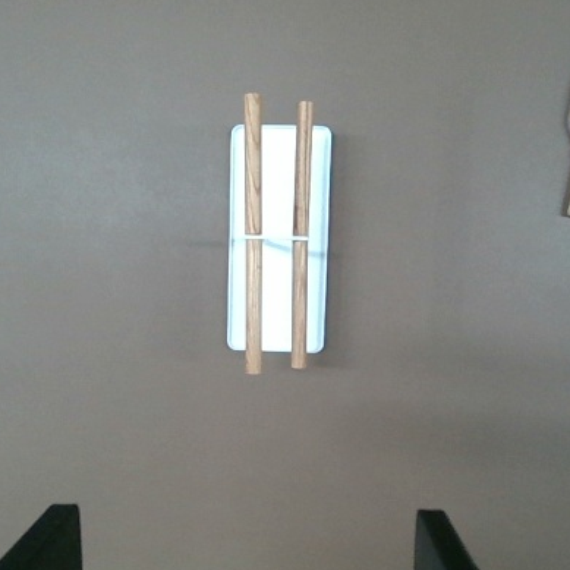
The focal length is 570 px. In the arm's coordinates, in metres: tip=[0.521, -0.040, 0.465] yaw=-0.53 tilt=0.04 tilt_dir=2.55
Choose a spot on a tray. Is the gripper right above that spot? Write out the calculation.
Tray: at (276, 283)
Going straight down, the gripper lands at: (290, 359)
Gap right in the image ≈ -0.013 m
Gap up in the image ≈ 0.071 m
Image right, in the arm's axes = (cos(yaw), sin(yaw)) = (cos(-0.53), sin(-0.53)) = (0.863, -0.506)
Image up, in the arm's axes = (-sin(yaw), cos(yaw)) = (0.506, 0.863)
Move = gap right × image right + gap up × image up = -0.013 × (0.863, -0.506) + 0.071 × (0.506, 0.863) = (0.025, 0.068) m
New position = tip + move = (0.521, -0.040) + (0.025, 0.068) = (0.546, 0.028) m
Distance to move = √(0.025² + 0.068²) = 0.072 m
Lined up (within 0.02 m)? 0.072 ≥ 0.02, so no
